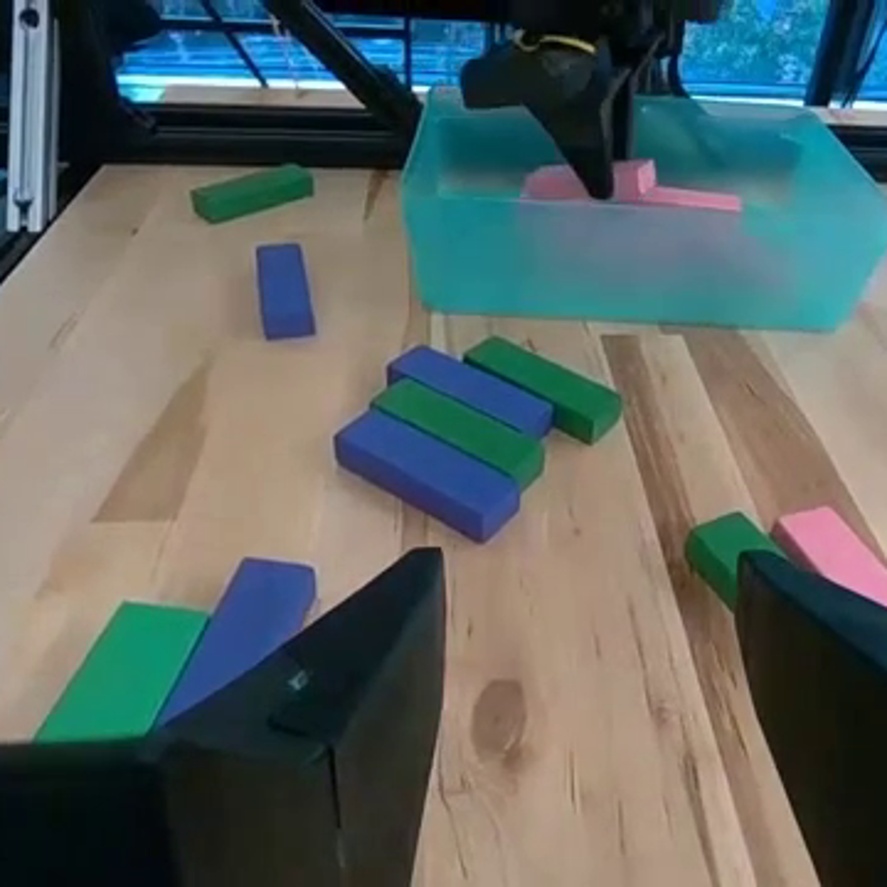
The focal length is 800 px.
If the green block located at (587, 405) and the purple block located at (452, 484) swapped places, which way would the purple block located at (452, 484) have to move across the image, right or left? right
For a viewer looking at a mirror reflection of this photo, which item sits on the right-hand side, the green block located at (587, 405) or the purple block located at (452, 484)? the purple block
